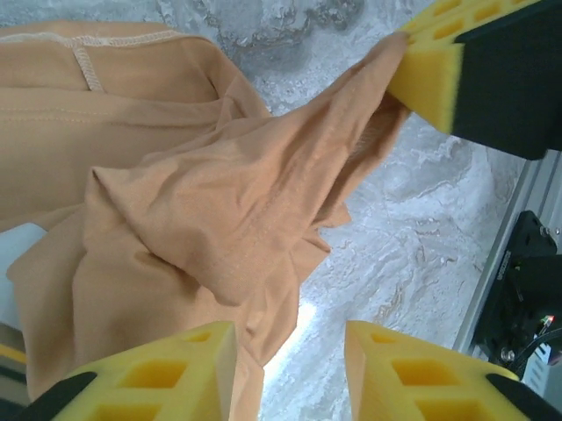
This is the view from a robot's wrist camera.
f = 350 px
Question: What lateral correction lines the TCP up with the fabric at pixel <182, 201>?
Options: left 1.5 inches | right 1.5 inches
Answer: left 1.5 inches

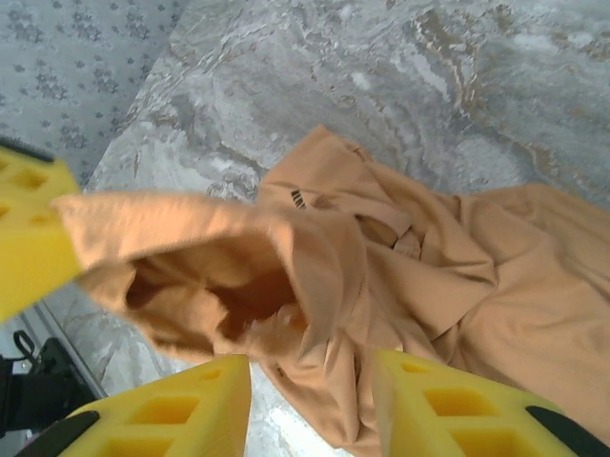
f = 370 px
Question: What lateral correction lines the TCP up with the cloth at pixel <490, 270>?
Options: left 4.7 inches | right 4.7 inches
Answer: right 4.7 inches

